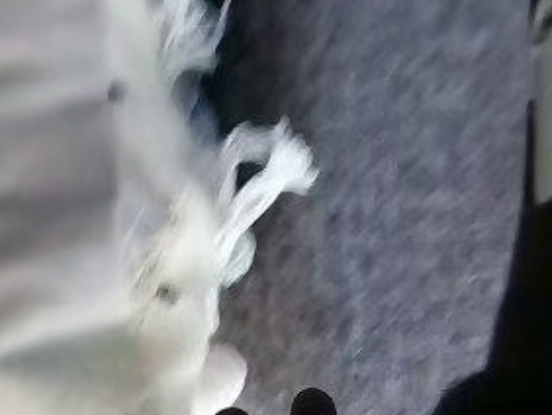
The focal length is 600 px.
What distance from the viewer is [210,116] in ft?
0.749

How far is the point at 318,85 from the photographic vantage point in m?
0.217

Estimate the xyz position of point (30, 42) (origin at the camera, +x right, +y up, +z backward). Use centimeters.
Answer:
(-6.8, 4.5, -17.2)

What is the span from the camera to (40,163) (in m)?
0.166

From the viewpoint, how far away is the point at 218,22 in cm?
22.7

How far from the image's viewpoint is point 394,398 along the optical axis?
8.78 inches

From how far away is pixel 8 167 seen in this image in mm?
166

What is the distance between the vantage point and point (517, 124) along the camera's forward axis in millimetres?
256

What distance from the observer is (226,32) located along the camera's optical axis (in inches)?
8.96

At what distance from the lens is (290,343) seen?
221 millimetres
